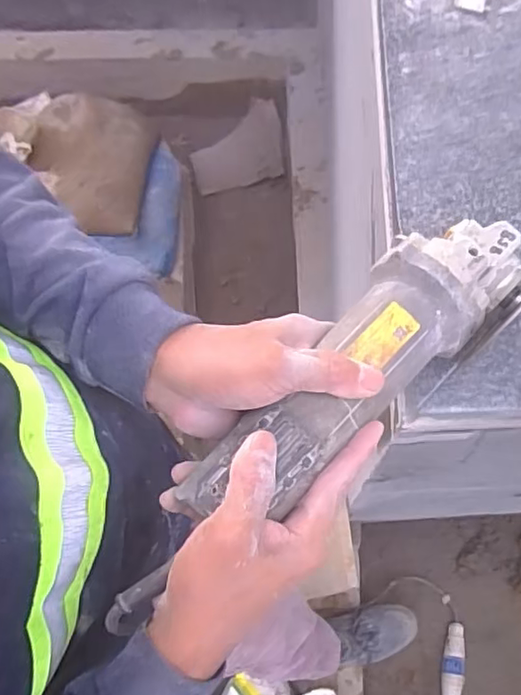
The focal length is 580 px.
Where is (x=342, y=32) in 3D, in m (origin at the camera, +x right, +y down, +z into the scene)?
(0.251, -0.854, 1.790)

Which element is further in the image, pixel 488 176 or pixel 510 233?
pixel 488 176

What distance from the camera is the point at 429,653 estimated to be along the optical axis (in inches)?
49.29

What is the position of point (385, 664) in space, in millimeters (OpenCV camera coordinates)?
(310, 786, 1304)

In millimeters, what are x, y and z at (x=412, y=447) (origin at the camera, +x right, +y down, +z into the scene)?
(141, 94, 511)

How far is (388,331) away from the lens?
33.8 cm

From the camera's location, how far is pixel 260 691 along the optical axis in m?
1.210

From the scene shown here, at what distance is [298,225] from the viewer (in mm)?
1699

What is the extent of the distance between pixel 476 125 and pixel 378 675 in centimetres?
130.1

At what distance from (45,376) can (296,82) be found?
5.355 ft

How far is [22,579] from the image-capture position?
27.3 cm

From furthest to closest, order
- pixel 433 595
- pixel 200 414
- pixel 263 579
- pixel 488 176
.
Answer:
pixel 433 595
pixel 488 176
pixel 200 414
pixel 263 579

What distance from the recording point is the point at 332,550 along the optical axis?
0.987 meters

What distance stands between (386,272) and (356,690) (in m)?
1.186

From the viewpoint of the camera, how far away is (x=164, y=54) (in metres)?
1.898

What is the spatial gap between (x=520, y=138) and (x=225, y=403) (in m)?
0.325

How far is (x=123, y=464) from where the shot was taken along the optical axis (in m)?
0.364

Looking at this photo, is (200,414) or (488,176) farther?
(488,176)

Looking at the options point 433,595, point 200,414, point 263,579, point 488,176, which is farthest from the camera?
point 433,595

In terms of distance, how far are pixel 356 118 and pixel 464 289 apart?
5.468ft

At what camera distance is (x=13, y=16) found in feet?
6.343

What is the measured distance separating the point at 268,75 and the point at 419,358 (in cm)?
169.3

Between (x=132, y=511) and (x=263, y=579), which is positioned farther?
(x=132, y=511)
